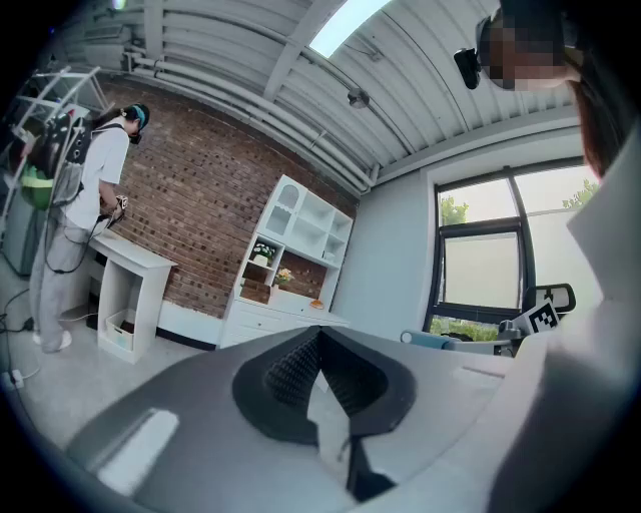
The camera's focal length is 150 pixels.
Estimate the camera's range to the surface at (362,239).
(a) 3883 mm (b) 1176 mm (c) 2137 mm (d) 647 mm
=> c
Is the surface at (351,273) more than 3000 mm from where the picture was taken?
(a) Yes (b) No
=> b
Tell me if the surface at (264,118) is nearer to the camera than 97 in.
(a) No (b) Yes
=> b
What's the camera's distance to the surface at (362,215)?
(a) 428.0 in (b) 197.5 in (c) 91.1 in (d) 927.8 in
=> c
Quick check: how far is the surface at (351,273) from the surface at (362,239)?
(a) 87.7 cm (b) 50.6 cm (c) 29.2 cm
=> b
